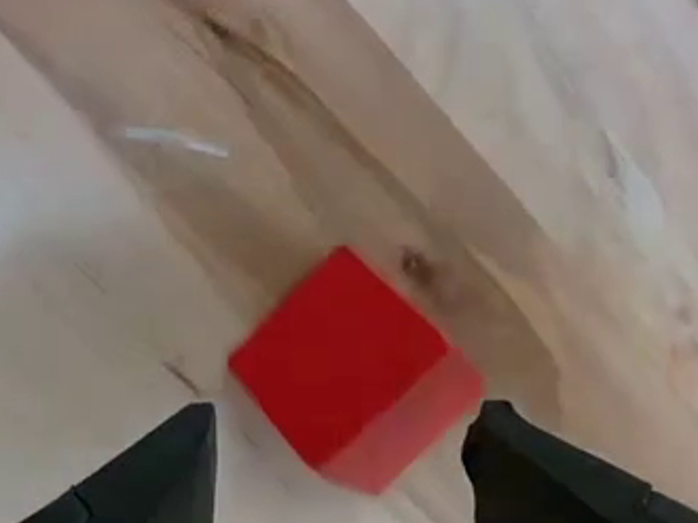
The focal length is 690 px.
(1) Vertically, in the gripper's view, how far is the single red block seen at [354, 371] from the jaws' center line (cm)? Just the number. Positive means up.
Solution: 0.4
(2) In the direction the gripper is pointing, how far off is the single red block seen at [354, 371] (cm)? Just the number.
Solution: 1.5
